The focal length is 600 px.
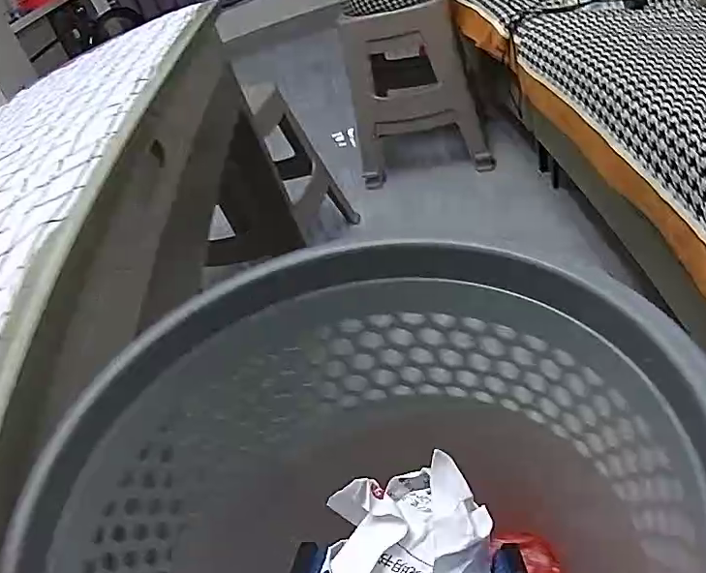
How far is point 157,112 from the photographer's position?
1.720 ft

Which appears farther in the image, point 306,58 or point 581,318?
point 306,58

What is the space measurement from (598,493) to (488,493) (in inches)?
2.99

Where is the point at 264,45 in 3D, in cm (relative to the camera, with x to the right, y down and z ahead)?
(-53.8, -146.8, 336.3)

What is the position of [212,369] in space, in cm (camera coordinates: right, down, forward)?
(-6.5, 3.6, 26.9)

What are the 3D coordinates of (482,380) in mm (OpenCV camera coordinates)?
(59, 42, 264)

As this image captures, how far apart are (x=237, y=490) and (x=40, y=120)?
0.587 m

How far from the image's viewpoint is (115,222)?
15.46 inches

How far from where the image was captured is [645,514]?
0.197 metres

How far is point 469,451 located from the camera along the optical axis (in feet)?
0.953

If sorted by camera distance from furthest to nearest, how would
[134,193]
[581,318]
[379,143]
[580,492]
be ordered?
[379,143] > [134,193] > [580,492] > [581,318]

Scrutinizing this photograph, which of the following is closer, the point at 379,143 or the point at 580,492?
the point at 580,492

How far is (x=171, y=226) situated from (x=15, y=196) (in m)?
0.145

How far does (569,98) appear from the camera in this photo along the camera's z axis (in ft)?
3.242

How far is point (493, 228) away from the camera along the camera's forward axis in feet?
4.650

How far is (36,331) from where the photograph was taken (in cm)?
26.5

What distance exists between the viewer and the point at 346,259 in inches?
10.10

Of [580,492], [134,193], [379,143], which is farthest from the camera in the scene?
[379,143]

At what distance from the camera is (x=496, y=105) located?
169.7 cm

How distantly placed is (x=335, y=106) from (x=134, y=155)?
6.171ft

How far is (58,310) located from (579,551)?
29.6cm

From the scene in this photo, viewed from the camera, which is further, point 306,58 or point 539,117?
point 306,58

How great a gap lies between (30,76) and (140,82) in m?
2.322
